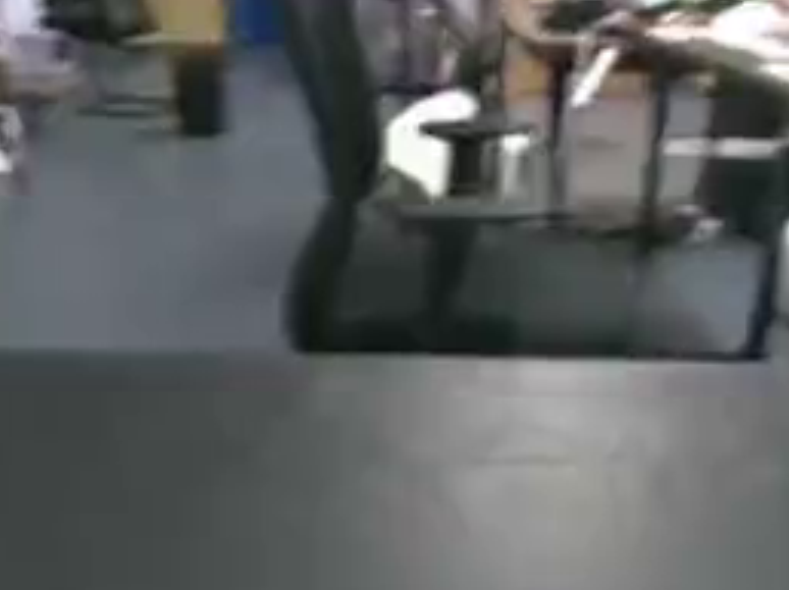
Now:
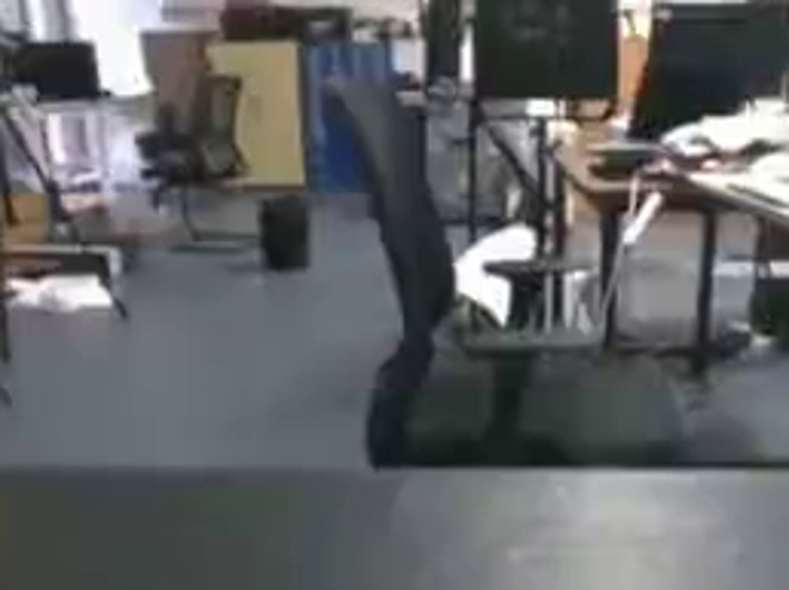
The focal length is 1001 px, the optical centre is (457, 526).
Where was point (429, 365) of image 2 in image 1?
[355, 239]
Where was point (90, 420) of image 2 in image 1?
out of view
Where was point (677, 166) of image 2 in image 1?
[634, 18]
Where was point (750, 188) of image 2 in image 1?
[718, 41]
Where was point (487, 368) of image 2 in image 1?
[420, 244]
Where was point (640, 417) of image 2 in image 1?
[591, 301]
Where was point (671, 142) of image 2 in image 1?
out of view
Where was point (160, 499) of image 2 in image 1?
out of view
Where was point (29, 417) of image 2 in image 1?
out of view
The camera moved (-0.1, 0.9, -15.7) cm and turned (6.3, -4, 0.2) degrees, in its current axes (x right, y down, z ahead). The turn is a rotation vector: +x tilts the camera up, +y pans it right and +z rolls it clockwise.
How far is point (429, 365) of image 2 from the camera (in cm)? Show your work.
Match in image 1: (355, 239)
Lens distortion: small
Corrected for the turn = (355, 239) rotated by (-6.3, 4, -0.2) degrees = (426, 356)
Parallax in y = 356 - 365 = -9 px, too small to triangulate
Depth ≈ 159.6 cm
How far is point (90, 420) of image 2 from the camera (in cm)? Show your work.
Match in image 1: out of view, so can't triangulate
Depth ≈ 312.7 cm
